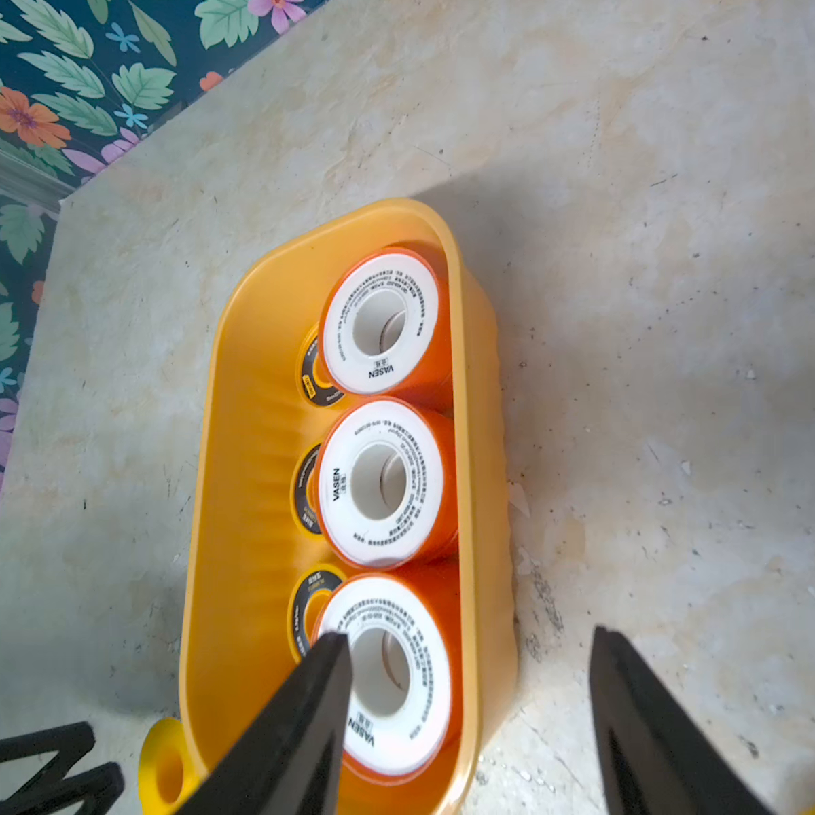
Question: Reading the image from its top edge downward, does the white-faced sealing tape spool at pixel x=388, y=490 come before the end white spool at pixel x=401, y=694?
Answer: yes

Question: Viewed upside down, would the end white spool at pixel x=401, y=694 look lower in the photo than the white-faced sealing tape spool at pixel x=388, y=490?
Answer: no

